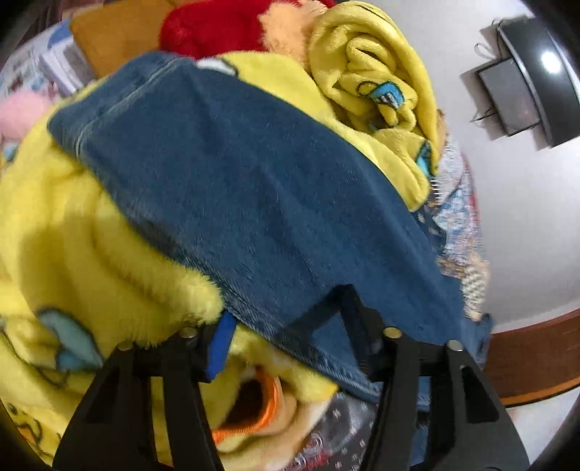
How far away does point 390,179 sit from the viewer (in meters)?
0.187

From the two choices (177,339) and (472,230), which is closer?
(177,339)

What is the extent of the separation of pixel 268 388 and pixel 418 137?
0.231m

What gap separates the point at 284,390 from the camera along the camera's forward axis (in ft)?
0.356

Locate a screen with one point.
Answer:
(536, 73)

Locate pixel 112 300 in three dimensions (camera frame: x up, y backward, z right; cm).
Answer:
(-2.8, -6.8, -7.5)

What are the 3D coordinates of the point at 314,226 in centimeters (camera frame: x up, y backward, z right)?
(0.4, -12.1, 1.3)

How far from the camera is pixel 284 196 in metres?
0.114

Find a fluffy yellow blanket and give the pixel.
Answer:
(90, 253)

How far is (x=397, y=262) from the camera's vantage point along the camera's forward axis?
0.506 ft

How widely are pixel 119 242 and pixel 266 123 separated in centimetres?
10.3

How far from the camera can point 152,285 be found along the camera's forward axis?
0.254ft

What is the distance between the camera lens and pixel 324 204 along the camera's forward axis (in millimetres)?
129

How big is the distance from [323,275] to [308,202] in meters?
0.041

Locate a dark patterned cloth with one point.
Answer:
[337, 434]

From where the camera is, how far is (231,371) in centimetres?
9.1

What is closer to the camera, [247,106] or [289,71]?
[247,106]

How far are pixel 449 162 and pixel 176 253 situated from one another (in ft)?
1.506

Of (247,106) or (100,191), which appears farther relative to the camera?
(247,106)

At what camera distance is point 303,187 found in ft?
0.408
